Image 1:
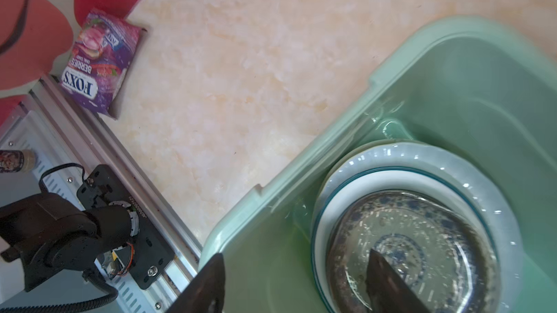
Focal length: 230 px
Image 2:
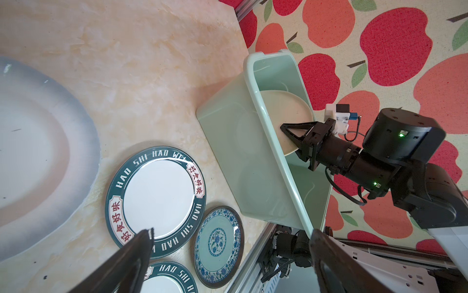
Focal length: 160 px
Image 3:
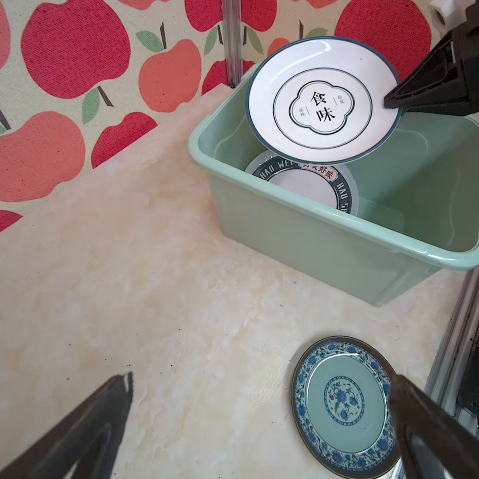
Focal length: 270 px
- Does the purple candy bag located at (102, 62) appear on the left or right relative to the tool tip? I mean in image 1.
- Left
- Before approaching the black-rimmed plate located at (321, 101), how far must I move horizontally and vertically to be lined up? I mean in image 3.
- Right: 2.8 inches, up: 3.0 inches
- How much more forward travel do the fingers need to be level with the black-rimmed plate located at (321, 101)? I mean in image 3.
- Approximately 10.8 inches
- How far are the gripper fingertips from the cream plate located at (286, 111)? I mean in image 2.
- Approximately 13.2 inches
